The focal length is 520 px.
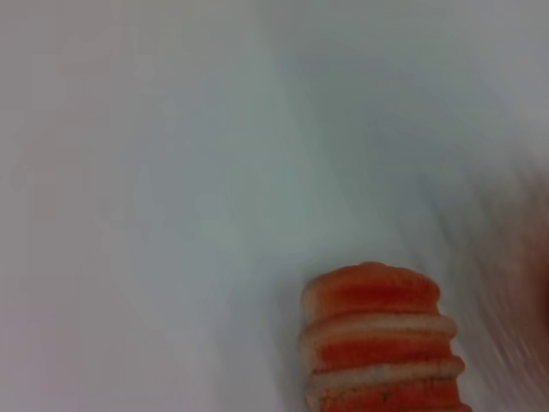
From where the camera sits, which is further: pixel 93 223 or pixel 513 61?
pixel 513 61

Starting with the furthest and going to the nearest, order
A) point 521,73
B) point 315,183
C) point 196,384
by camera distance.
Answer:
point 521,73, point 315,183, point 196,384

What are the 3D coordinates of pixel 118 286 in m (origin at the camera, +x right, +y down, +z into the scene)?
(-0.061, 0.032, 0.213)

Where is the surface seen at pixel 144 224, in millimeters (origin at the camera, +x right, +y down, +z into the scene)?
(-53, 7, 224)

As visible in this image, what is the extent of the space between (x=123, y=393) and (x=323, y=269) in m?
0.096

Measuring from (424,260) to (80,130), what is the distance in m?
0.168

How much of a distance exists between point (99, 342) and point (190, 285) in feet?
0.136

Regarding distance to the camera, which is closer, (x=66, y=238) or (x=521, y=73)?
(x=66, y=238)

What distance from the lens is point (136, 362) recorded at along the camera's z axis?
0.204 m

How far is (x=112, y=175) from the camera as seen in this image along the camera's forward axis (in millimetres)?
228

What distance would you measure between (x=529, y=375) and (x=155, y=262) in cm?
17.6

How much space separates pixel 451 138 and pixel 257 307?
5.42 inches

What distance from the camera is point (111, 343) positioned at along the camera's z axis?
8.05 inches

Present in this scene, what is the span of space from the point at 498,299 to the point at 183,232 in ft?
0.496

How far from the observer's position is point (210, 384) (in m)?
0.207

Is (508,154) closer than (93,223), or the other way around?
(93,223)

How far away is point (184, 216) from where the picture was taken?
22.9cm

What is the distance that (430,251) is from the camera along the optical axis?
0.820 ft

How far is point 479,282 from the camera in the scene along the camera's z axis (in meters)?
0.250

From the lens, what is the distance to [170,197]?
0.756ft

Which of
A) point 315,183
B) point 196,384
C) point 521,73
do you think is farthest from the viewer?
point 521,73

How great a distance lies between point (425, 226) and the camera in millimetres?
254

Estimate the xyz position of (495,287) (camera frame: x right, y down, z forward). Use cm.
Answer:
(10.8, 3.8, 25.1)
